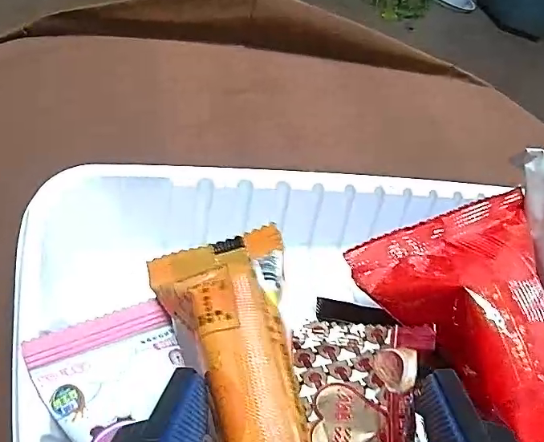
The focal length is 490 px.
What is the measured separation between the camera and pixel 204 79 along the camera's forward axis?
1.037 feet

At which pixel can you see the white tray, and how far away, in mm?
(40, 254), 179 mm

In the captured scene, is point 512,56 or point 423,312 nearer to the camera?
point 423,312

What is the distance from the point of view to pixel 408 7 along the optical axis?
1.891m

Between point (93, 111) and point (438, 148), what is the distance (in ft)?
0.763

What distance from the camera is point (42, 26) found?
0.995ft

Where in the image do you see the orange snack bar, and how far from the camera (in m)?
(265,431), 0.128 m

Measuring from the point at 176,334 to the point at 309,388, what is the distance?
0.048m

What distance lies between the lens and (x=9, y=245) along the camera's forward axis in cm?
20.7

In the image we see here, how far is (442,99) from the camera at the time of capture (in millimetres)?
386

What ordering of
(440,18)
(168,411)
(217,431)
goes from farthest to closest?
(440,18) → (217,431) → (168,411)

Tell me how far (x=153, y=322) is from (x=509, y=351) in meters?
0.124

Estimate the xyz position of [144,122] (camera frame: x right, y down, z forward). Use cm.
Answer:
(-7.3, -5.7, 27.8)

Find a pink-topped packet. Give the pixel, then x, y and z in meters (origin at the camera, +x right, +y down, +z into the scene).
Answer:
(88, 375), at (-0.061, 0.049, 0.149)

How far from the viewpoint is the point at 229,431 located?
0.421ft

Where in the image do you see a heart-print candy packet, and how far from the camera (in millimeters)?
[361, 423], 145 millimeters

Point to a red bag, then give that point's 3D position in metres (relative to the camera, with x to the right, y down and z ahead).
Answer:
(489, 335), at (0.074, 0.038, 0.154)

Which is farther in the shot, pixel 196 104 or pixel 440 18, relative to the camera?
pixel 440 18

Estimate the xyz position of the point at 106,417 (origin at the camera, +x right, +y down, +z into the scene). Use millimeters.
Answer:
(-53, 60, 142)

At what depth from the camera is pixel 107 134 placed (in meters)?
0.265

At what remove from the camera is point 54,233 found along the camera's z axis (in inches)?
7.60

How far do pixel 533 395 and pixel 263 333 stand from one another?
0.306 feet
